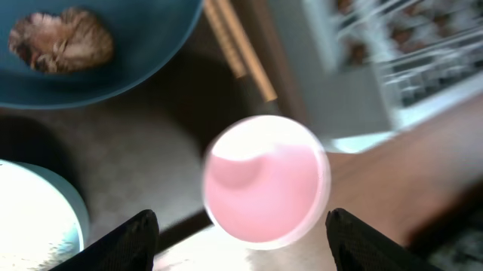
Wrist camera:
the dark blue bowl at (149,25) L-R distance from jaws (centimeters): left by 7.5
sensor-to-dark blue bowl distance (centimeters): 19.6
